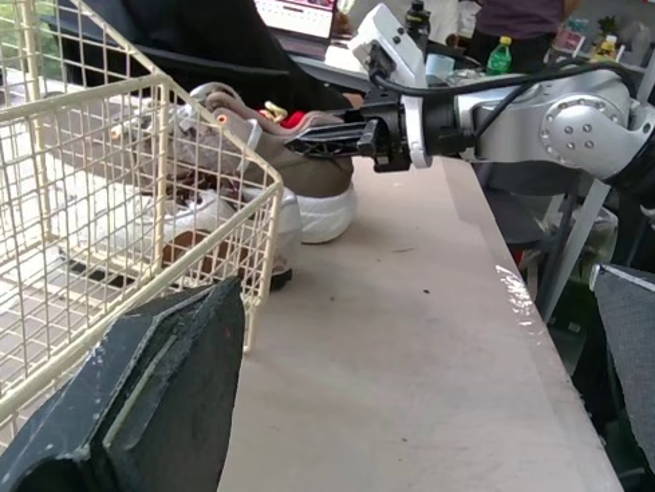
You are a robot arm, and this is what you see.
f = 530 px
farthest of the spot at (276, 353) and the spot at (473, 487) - the spot at (276, 353)
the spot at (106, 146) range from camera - 31 cm
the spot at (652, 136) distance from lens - 33 cm
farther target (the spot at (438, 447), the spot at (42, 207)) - the spot at (42, 207)
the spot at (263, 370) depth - 30 cm
